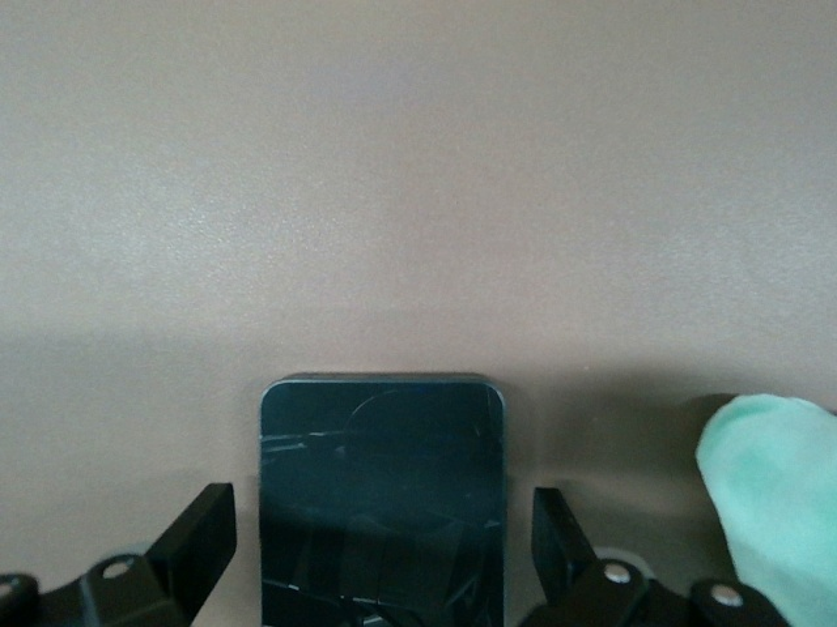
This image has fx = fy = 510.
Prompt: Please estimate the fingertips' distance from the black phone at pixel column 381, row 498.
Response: about 15 millimetres

